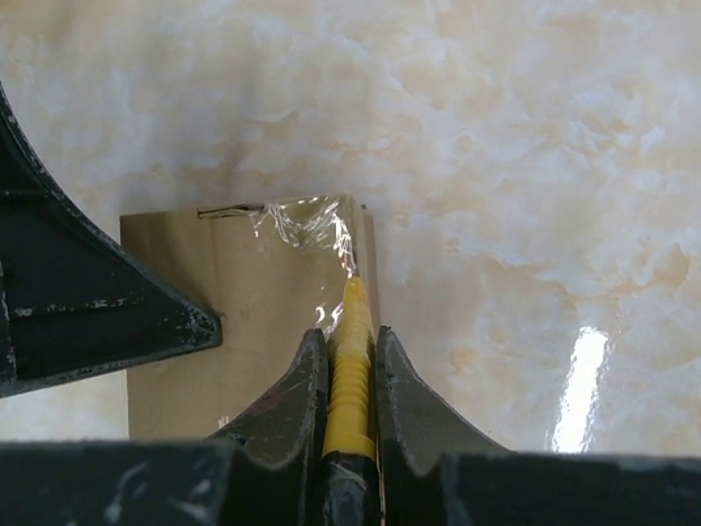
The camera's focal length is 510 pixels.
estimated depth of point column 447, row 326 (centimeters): 25.8
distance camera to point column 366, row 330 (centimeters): 14.1
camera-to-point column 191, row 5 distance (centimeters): 29.0
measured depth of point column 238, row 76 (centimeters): 28.3
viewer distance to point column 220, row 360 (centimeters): 21.2
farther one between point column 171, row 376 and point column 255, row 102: point column 255, row 102
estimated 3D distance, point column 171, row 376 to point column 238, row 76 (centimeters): 16.4
